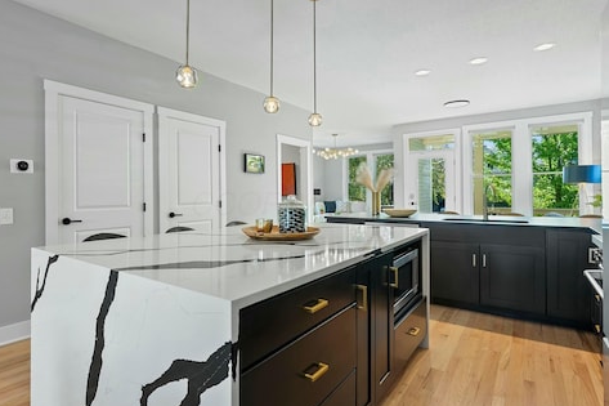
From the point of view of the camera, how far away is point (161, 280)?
1029 millimetres

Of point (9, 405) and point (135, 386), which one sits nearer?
point (135, 386)

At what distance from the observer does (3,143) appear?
8.44 ft

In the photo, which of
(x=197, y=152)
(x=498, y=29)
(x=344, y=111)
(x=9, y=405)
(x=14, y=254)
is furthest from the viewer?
(x=344, y=111)

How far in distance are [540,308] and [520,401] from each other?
1.53 meters

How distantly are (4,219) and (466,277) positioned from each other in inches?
160

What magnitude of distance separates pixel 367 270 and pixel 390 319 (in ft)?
1.45

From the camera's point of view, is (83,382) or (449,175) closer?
(83,382)

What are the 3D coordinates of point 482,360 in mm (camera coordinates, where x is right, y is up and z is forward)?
(1202, -1076, 2592)

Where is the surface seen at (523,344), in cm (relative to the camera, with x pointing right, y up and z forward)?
(164, -107, 289)

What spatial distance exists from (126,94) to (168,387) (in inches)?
127

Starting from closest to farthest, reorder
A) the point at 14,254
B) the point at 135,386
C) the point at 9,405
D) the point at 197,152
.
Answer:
the point at 135,386 < the point at 9,405 < the point at 14,254 < the point at 197,152

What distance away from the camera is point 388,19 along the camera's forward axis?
10.5 feet

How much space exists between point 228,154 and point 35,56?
7.66 feet

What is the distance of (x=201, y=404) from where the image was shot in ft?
2.96

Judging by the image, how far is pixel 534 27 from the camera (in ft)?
11.4

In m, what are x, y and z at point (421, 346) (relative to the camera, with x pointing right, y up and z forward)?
(0.86, -1.07, 2.78)

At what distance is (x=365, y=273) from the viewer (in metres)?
1.63

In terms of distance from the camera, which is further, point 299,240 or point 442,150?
point 442,150

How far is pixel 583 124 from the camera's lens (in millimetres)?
6406

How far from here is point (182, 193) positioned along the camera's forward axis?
3.98 meters

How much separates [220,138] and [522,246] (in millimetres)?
3433

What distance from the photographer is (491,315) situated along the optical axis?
11.8ft
